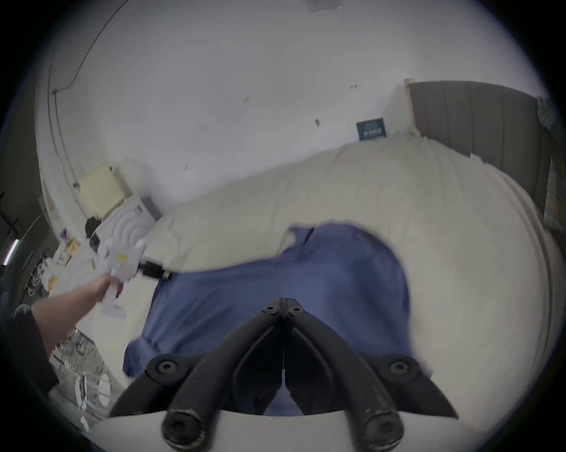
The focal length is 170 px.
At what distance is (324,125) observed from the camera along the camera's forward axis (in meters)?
0.837

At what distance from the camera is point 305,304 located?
24.9 cm

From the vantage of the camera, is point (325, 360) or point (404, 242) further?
point (404, 242)

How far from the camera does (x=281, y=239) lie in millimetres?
420

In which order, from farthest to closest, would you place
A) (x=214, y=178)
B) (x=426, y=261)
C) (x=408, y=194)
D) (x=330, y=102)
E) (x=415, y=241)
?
(x=214, y=178), (x=330, y=102), (x=408, y=194), (x=415, y=241), (x=426, y=261)

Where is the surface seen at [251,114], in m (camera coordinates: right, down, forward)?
(-0.184, -0.668, 0.843)

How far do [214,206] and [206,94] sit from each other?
737 mm

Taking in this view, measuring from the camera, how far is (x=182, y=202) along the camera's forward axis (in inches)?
51.44

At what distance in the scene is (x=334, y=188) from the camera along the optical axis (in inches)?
20.28

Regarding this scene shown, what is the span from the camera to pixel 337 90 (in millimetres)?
696

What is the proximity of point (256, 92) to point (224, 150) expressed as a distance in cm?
43.3

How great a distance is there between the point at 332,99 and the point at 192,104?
2.873 ft

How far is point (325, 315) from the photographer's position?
223 millimetres

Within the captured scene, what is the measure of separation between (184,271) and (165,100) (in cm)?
121.1

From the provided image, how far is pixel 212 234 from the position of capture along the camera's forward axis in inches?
23.59

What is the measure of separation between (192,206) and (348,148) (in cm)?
110.6

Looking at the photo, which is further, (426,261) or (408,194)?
(408,194)

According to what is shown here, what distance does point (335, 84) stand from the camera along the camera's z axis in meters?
0.678

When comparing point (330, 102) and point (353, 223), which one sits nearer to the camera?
point (353, 223)

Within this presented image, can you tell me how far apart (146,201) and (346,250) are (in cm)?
190.6

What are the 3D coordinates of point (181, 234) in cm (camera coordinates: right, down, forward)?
(-51.5, 4.0, 75.4)

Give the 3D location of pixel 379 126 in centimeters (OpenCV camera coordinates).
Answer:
(57.3, -59.3, 77.2)

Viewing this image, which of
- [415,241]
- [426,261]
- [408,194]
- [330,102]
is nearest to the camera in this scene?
[426,261]
